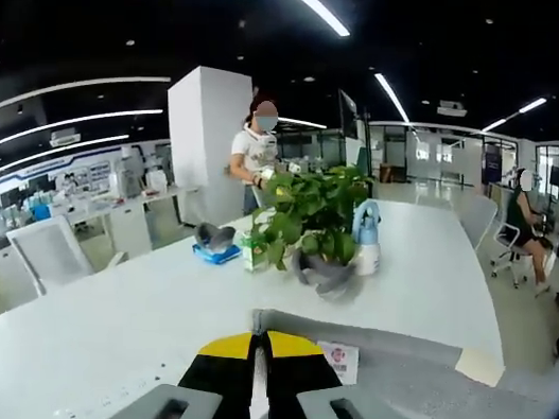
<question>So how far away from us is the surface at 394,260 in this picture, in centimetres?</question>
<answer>66.2</answer>
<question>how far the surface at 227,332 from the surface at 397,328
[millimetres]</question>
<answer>356</answer>
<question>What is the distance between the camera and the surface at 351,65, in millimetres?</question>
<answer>3171</answer>
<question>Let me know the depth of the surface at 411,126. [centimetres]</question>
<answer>538.8</answer>
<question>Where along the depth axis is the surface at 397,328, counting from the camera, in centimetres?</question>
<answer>37.3</answer>
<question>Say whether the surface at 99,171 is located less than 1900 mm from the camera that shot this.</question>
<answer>No.</answer>
